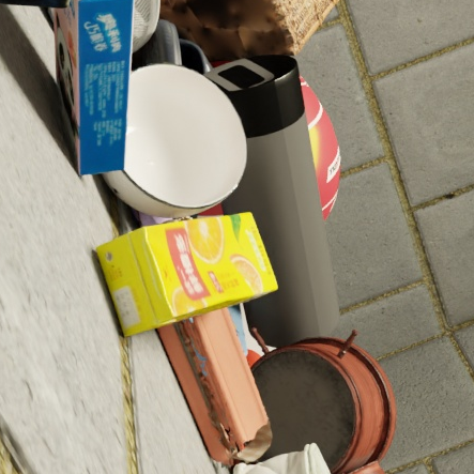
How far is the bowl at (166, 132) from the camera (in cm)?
72.1
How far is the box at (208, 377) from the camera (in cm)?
69.8
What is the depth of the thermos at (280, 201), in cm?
81.7
